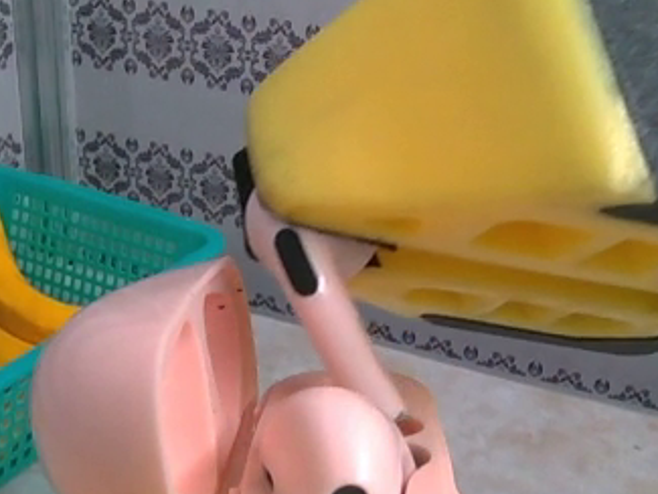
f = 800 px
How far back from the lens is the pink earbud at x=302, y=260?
3.3 inches from the camera.
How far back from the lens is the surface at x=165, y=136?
30.2 inches from the camera.
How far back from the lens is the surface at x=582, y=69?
2.7 inches from the camera.
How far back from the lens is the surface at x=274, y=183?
3.3 inches from the camera.
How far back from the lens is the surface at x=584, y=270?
3.5 inches from the camera.
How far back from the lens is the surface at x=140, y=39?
29.0 inches from the camera.
